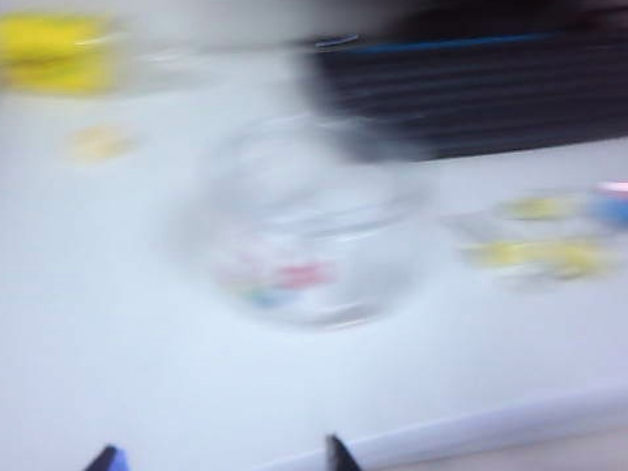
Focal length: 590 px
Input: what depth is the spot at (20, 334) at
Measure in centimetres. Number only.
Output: 26.6
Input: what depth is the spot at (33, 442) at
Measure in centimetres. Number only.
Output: 22.4
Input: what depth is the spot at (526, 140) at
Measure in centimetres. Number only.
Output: 42.5
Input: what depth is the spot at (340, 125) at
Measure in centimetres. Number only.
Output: 44.3
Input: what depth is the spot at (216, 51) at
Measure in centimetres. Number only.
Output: 56.3
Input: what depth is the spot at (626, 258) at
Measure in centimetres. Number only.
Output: 33.3
